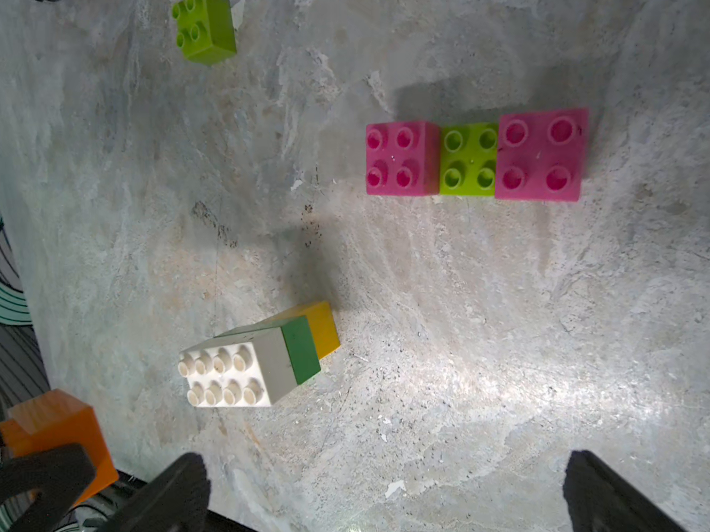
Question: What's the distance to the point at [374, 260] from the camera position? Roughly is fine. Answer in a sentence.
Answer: From the viewpoint of this photo, the point at [374, 260] is 22 cm away.

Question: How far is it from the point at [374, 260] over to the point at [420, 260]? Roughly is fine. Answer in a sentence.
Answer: The vector from the point at [374, 260] to the point at [420, 260] has a length of 3 cm.

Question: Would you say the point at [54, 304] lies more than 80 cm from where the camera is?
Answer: No.

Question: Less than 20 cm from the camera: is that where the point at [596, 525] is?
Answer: Yes.

